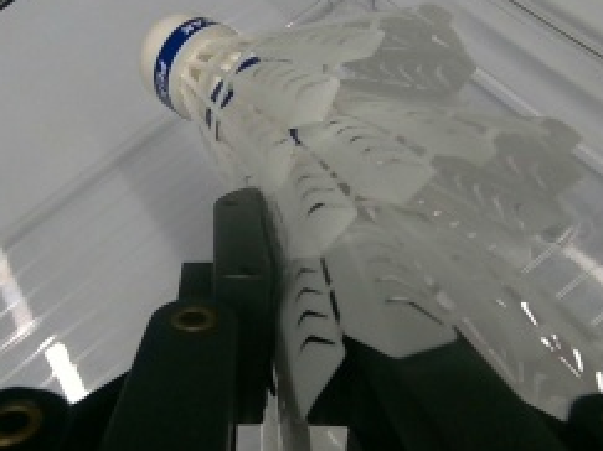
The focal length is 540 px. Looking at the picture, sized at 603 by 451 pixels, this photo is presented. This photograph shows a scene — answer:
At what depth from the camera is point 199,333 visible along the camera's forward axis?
68mm

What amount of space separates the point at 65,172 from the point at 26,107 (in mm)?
43

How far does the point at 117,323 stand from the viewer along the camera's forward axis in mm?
170

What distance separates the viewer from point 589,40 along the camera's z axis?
0.645 ft

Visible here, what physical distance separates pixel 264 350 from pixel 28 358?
126mm

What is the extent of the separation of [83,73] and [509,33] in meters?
0.166

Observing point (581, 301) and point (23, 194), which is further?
point (23, 194)

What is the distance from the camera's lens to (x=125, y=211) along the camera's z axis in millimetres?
187

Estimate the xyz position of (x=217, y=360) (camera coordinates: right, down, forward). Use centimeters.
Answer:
(-1.0, 1.6, 6.4)

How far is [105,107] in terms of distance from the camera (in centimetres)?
20.9

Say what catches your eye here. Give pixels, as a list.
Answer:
- white shuttlecock [323,137]

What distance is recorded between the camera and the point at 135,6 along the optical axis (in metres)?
0.230

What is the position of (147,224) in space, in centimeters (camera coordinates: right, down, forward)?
(-5.4, 0.0, 18.4)

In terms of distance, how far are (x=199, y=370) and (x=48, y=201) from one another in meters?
0.158

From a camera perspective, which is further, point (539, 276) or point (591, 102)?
point (591, 102)

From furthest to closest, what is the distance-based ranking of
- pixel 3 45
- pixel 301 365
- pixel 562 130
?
pixel 3 45
pixel 562 130
pixel 301 365

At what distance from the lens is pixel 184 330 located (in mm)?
68

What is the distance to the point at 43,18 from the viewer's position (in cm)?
23.5
